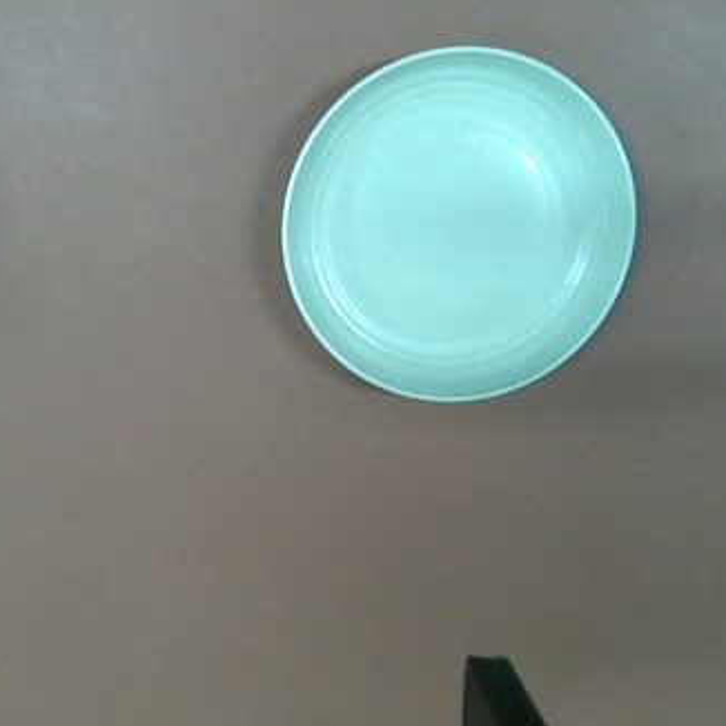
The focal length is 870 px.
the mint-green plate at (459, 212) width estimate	19.7 centimeters.
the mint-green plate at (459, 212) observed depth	50.1 centimeters.
